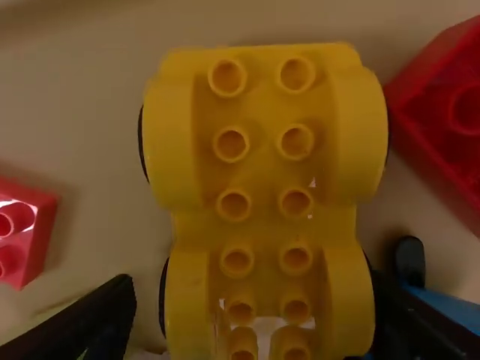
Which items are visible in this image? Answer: A yellow studded toy piece, red toy bricks, a blue object and dark gripper fingers
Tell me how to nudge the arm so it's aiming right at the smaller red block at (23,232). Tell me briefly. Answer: Roughly 7.5 centimetres left and 1.5 centimetres up.
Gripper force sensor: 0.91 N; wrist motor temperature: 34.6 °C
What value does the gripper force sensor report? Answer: The gripper force sensor reports 0.91 N.
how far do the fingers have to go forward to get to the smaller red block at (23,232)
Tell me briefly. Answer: Roughly 1.0 centimetres.
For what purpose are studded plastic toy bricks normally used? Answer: They are normally used for building structures by connecting them together in play.
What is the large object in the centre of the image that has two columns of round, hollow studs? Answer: A yellow toy vehicle base
